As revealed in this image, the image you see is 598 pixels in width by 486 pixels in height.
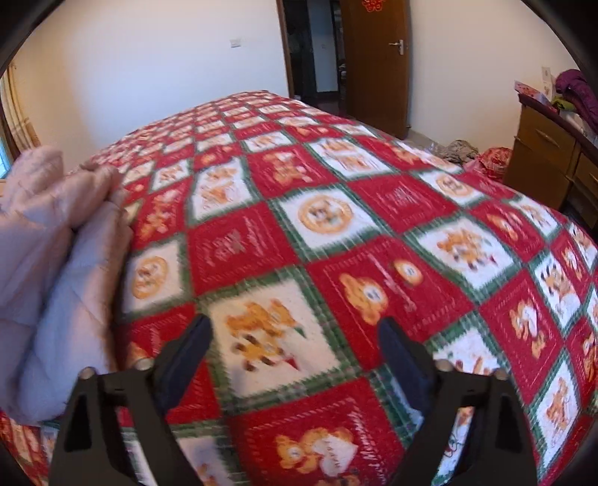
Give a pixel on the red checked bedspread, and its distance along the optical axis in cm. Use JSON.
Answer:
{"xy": [336, 231], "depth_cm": 20.0}

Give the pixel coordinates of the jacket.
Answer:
(55, 291)

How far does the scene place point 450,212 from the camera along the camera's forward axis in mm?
197

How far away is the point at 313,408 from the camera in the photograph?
4.34 inches

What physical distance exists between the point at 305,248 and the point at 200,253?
100 mm

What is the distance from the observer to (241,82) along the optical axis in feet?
5.364

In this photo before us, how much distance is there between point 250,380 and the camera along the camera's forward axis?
0.127m

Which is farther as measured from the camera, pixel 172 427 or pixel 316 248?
pixel 316 248

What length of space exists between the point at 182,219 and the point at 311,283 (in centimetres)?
17.8

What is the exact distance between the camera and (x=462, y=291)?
5.17 inches

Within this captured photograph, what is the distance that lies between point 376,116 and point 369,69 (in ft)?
1.739

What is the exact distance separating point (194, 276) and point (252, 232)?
0.068 m

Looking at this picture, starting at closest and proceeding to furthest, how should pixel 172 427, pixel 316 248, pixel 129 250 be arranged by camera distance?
pixel 172 427 → pixel 316 248 → pixel 129 250

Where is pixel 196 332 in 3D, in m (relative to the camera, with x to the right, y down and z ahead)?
(-0.042, 0.034, 0.091)

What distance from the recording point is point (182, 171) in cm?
35.5

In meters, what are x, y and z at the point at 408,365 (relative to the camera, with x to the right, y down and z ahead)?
(0.044, 0.041, 0.071)

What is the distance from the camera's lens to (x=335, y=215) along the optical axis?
0.216m

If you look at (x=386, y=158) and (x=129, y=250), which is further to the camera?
(x=386, y=158)

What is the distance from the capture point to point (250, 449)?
95 mm
